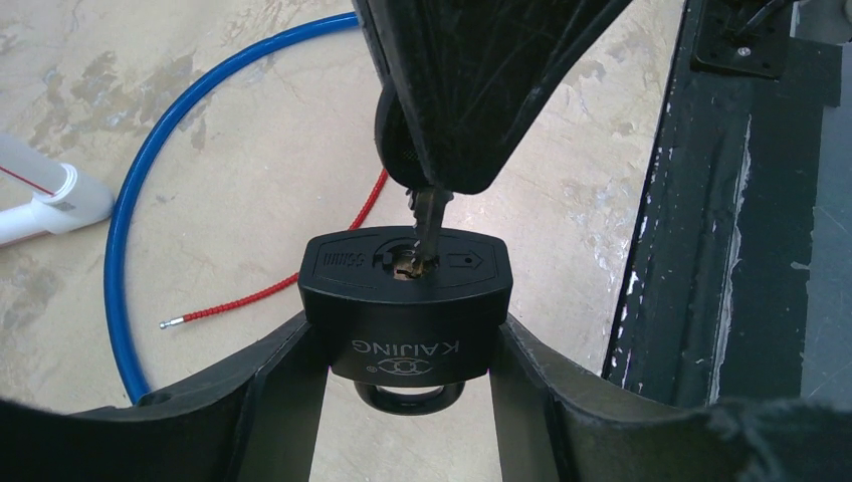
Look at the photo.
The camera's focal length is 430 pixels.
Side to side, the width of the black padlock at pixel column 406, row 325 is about 52 mm.
